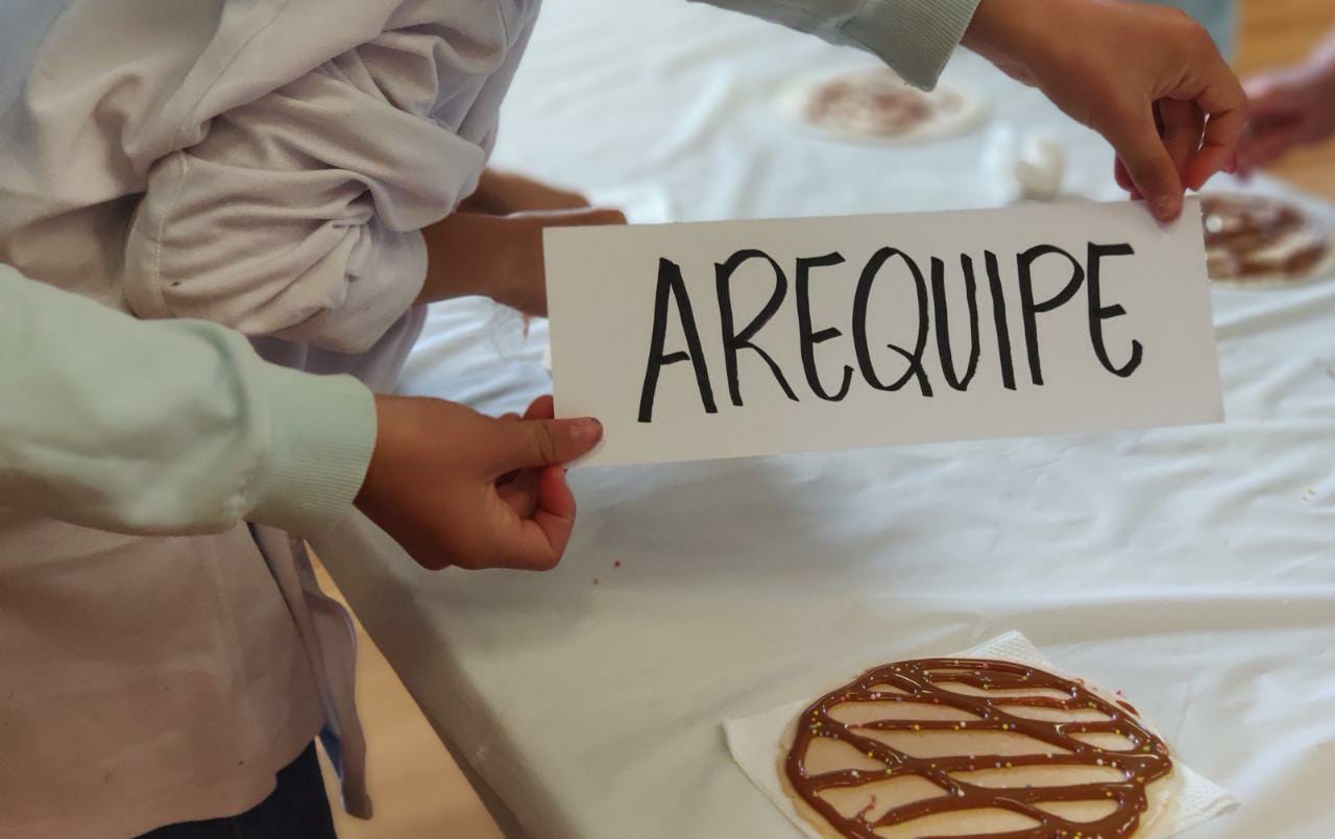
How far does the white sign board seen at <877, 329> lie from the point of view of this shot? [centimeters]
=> 80 cm
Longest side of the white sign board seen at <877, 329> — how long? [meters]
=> 0.28 m
